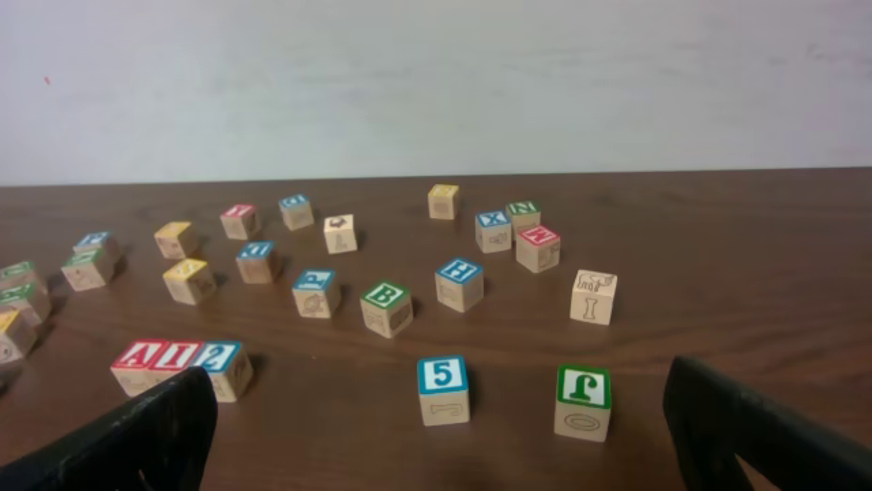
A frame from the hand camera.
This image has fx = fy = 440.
move needed by the fingertips to reach the block at (582, 411), gripper frame
A: 9 centimetres to the left, 12 centimetres up, 12 centimetres forward B: 9 centimetres to the left, 12 centimetres down, 12 centimetres forward C: 9 centimetres to the right, 12 centimetres down, 12 centimetres forward D: 9 centimetres to the right, 12 centimetres up, 12 centimetres forward
C

teleop check: sideways distance from claw to the blue-edged cube at (461, 273)?
A: 2 centimetres to the right B: 2 centimetres to the left
A

Report the distance the blue-edged cube at (461, 273) lies ahead of the fingertips along the gripper's heading.
A: 43 centimetres B: 15 centimetres C: 25 centimetres D: 74 centimetres
C

